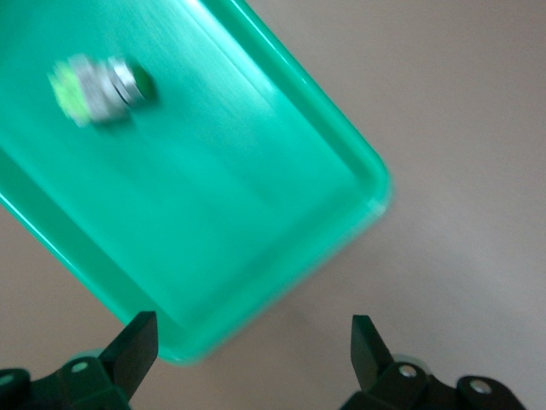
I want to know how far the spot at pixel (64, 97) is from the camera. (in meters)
0.241 m
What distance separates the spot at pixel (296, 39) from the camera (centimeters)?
24.5 cm
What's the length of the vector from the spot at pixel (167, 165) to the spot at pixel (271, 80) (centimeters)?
10.9 cm
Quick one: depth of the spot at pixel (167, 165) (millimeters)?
275 mm
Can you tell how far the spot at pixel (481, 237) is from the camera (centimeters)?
26.5 cm
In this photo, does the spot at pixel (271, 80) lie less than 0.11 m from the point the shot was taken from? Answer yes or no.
no
